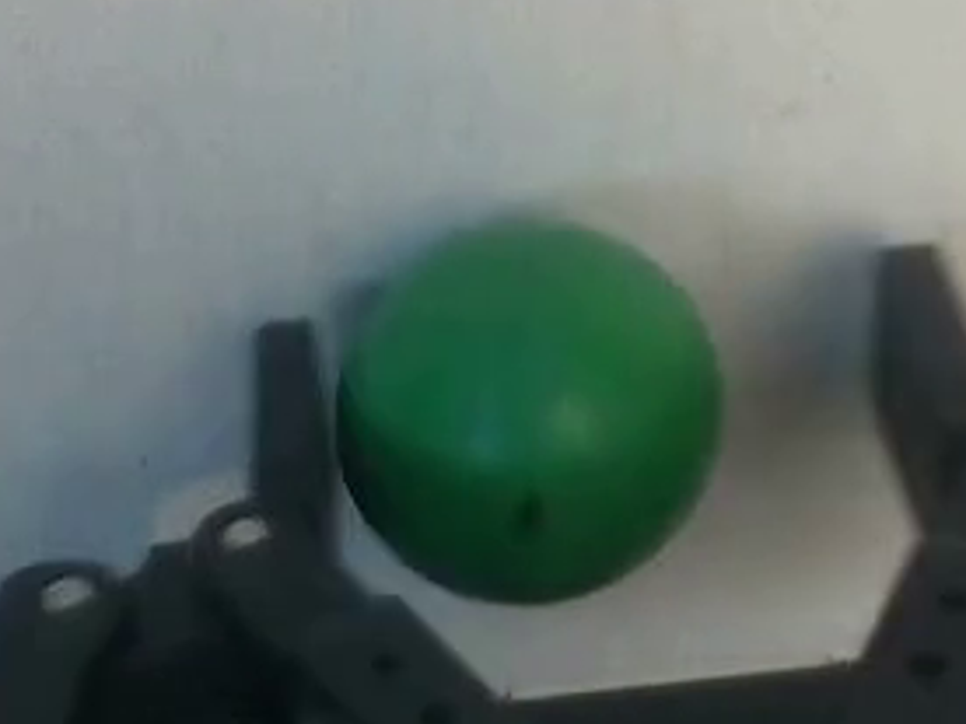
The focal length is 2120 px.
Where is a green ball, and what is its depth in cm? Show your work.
Position in the image: (533, 386)
Edges: (393, 547), (663, 277)
Size in the image = sqrt((663 - 393)^2 + (547 - 277)^2) = 382 px
Physical size: about 4.2 cm
Depth = focal length * physical size / size in the image = 2120 * 4.2 / 382 = 23.3 cm
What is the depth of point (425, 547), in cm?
23.6
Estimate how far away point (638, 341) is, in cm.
22.5
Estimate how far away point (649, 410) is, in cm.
22.5
